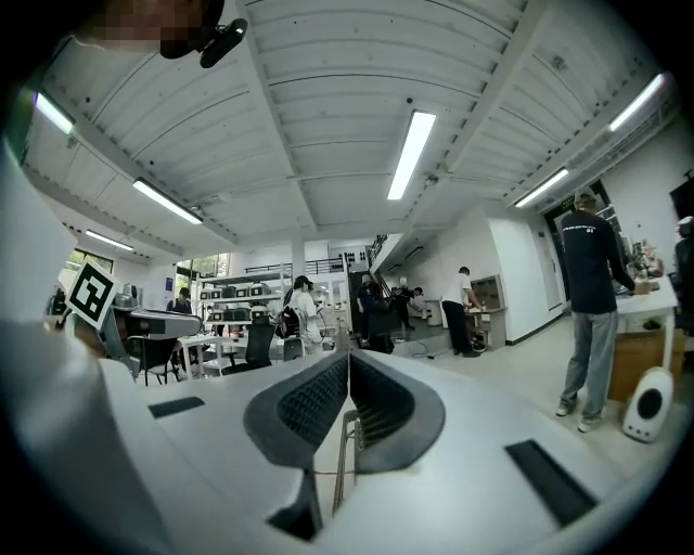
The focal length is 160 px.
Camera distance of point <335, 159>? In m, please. 1.813 metres.
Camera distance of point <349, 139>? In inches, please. 60.3 inches.
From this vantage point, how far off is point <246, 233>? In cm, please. 328.9 centimetres.
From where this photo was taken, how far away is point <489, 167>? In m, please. 1.838 metres.
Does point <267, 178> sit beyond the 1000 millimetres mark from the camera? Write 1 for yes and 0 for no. 1
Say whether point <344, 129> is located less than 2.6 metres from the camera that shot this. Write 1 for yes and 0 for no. 1
